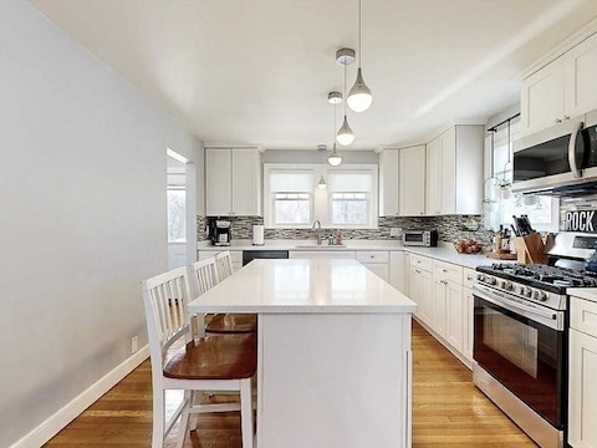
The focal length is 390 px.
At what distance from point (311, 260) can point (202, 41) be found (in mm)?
1734

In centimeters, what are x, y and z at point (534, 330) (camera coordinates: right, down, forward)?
(126, 57, 206)

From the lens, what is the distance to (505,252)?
3341 mm

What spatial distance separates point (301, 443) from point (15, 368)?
56.4 inches

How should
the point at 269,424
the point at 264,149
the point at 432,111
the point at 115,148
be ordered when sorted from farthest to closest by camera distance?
the point at 264,149 > the point at 432,111 > the point at 115,148 > the point at 269,424

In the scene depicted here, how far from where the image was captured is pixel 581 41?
2.15 metres

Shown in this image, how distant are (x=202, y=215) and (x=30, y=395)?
131 inches

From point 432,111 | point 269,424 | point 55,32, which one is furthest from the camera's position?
point 432,111

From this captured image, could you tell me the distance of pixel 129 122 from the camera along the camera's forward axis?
3.15 meters

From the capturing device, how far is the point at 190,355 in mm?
1847

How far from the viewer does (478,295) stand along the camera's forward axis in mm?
2640

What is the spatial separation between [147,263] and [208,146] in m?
2.36

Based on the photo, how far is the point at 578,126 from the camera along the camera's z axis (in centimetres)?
210

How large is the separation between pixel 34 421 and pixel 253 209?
140 inches

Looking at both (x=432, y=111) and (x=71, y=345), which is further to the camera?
(x=432, y=111)

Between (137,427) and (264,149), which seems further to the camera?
(264,149)

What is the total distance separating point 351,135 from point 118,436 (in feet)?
7.42

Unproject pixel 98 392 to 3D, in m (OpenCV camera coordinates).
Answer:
(-1.32, 1.12, 2.65)

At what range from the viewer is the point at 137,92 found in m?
3.27

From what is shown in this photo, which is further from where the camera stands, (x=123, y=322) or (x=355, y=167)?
(x=355, y=167)

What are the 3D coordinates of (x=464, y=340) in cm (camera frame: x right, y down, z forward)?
(133, 93, 309)

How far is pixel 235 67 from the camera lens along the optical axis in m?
2.78

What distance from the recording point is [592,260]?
2110mm
